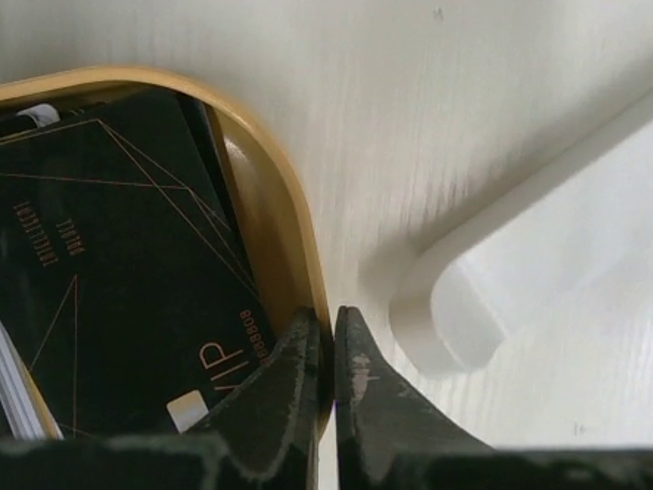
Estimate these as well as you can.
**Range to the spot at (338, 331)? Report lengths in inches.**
5.0 in or so.

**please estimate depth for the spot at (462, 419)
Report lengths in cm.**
Somewhere near 20.3 cm.

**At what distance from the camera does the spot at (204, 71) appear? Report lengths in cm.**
Estimated at 17.3 cm.

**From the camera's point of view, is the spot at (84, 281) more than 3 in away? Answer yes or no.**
yes

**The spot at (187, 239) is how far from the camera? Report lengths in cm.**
Around 13.7 cm.

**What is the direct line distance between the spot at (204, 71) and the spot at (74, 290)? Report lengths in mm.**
The distance is about 73 mm.

